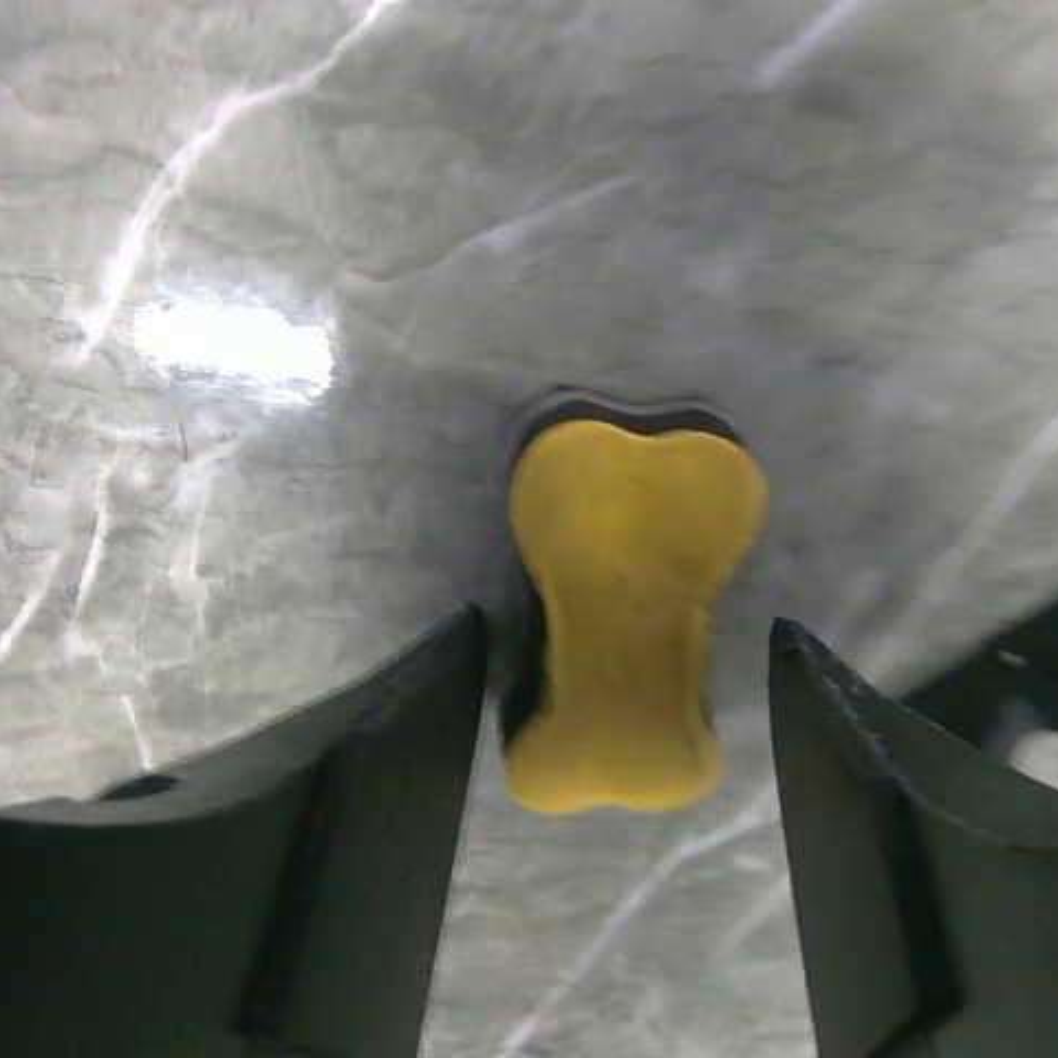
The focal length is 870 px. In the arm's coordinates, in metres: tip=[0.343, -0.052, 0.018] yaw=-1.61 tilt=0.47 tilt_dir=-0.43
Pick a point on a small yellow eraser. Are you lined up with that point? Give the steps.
Small yellow eraser: pixel (624, 589)
Where the gripper would land: (625, 637)
Offset right in the image ≈ -0.002 m
Offset up in the image ≈ 0.017 m
Image right, in the arm's axes = (cos(yaw), sin(yaw)) = (cos(-1.61), sin(-1.61)) = (-0.039, -0.999)
Image up, in the arm's axes = (-sin(yaw), cos(yaw)) = (0.999, -0.039)
Move = offset right * image right + offset up * image up = -0.002 * (-0.039, -0.999) + 0.017 * (0.999, -0.039) = (0.017, 0.001) m
Goal = tip + move = (0.343, -0.052) + (0.017, 0.001) = (0.360, -0.051) m
Length of the move = sqrt(0.017^2 + 0.001^2) = 0.017 m
Lined up (within 0.02 m)? 0.017 < 0.02, so yes
